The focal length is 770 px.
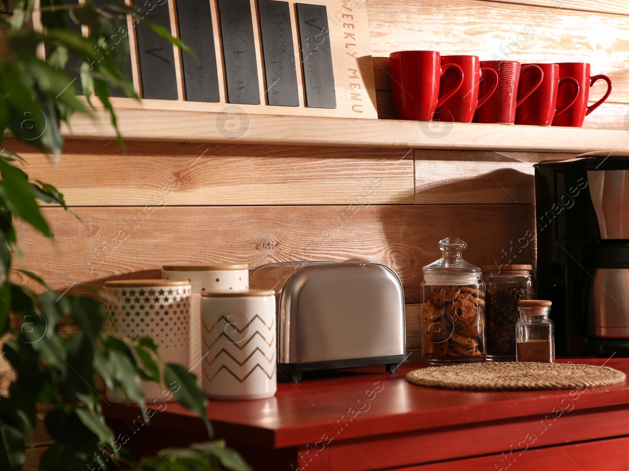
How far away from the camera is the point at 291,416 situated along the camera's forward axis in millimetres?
965

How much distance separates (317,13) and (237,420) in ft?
2.73

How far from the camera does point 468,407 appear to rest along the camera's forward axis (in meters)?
1.01

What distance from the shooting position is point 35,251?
49.5 inches

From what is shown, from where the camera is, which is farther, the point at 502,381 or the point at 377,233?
the point at 377,233

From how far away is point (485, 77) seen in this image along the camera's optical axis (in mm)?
1539

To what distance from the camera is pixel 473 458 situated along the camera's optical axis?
1.03 m

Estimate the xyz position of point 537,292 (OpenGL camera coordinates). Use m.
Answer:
(0.47, -0.12, -1.62)

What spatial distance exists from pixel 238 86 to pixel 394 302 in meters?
0.47

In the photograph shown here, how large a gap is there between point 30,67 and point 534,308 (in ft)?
3.46

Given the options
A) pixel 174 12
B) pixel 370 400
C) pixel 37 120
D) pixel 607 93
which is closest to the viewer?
pixel 37 120

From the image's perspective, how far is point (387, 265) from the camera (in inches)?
61.3

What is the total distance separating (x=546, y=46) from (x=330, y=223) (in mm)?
676

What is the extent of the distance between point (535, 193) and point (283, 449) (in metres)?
1.01

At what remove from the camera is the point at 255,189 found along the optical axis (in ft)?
4.71

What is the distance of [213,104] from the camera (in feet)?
4.37

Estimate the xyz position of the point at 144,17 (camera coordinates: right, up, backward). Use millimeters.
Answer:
(-144, 185, -650)

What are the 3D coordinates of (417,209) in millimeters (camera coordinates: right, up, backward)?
(215, 55, -1590)

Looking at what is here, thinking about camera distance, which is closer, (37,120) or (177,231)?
(37,120)

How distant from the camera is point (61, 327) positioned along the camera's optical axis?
1.26 metres

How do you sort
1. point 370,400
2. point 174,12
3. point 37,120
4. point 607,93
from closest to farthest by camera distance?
point 37,120 < point 370,400 < point 174,12 < point 607,93

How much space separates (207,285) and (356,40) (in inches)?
23.1
